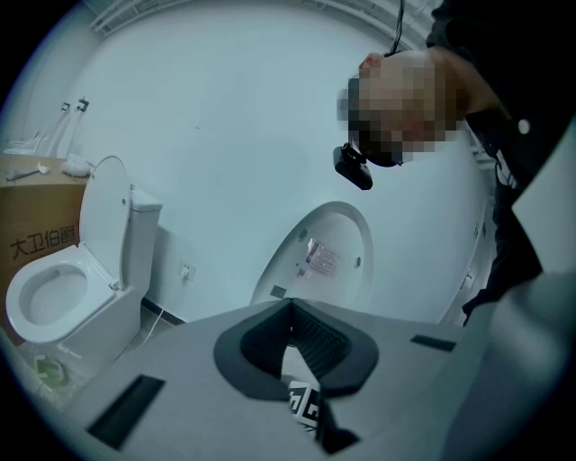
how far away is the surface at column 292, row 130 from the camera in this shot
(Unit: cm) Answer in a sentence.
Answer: In this image, the depth of the surface at column 292, row 130 is roughly 45.5 centimeters.
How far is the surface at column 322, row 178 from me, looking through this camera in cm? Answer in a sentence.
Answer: From where the picture was taken, the surface at column 322, row 178 is about 49.6 centimeters away.
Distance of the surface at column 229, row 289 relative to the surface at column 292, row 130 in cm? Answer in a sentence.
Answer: The vector from the surface at column 292, row 130 to the surface at column 229, row 289 has a length of 71.8 centimeters.
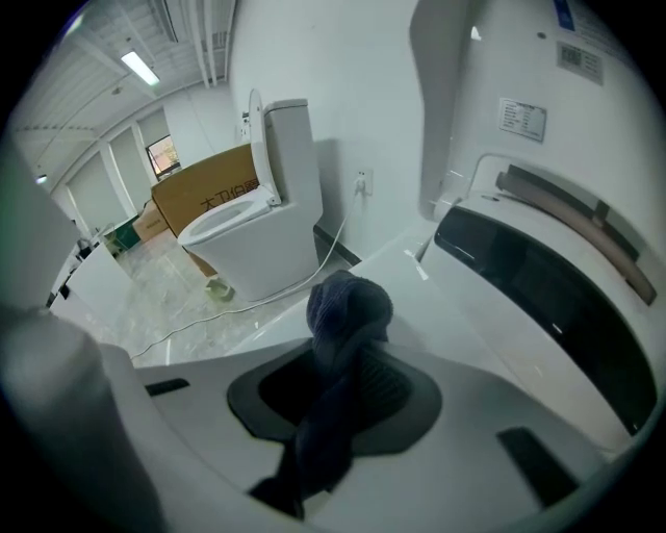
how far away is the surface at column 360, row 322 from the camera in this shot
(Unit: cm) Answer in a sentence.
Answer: In this image, the depth of the surface at column 360, row 322 is roughly 9.1 centimeters.
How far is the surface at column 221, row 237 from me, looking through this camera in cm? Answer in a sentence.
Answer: From where the picture was taken, the surface at column 221, row 237 is about 43.6 centimeters away.
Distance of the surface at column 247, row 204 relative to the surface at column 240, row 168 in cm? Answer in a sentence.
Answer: The vector from the surface at column 240, row 168 to the surface at column 247, row 204 has a length of 26.1 centimeters.
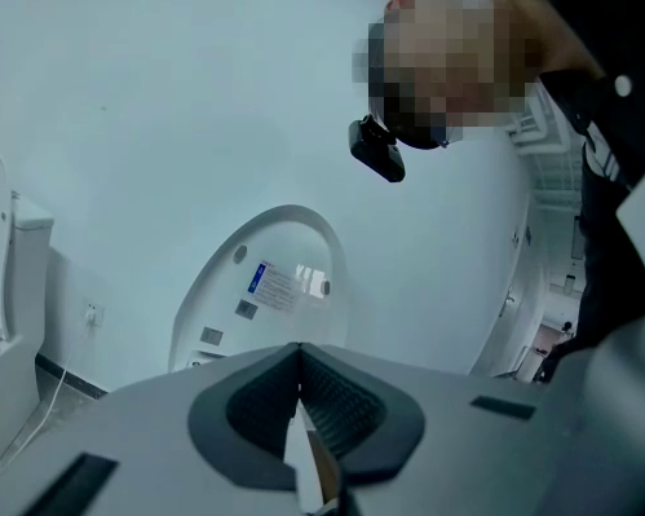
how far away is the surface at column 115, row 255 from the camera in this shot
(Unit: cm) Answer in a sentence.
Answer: In this image, the depth of the surface at column 115, row 255 is roughly 36.0 centimeters.
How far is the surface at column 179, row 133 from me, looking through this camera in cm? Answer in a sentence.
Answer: From where the picture was taken, the surface at column 179, row 133 is about 36.9 centimeters away.
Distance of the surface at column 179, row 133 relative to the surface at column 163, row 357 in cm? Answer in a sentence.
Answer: The vector from the surface at column 163, row 357 to the surface at column 179, row 133 has a length of 67.0 centimeters.
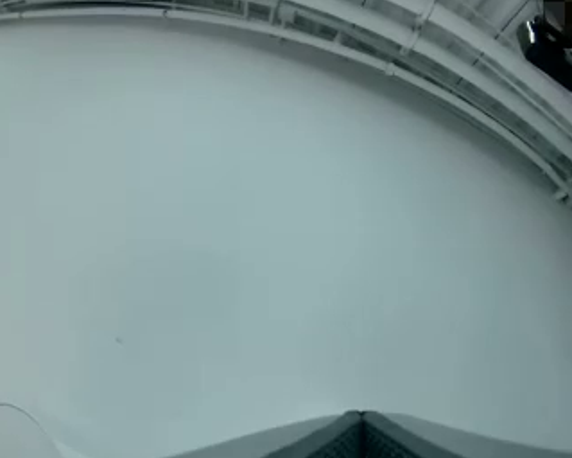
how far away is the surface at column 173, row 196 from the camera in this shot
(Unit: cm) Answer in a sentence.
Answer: In this image, the depth of the surface at column 173, row 196 is roughly 92.5 centimeters.
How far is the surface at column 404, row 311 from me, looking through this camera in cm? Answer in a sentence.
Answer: From where the picture was taken, the surface at column 404, row 311 is about 83.0 centimeters away.
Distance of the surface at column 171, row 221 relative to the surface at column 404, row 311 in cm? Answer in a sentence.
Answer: The vector from the surface at column 404, row 311 to the surface at column 171, row 221 has a length of 83.3 centimeters.
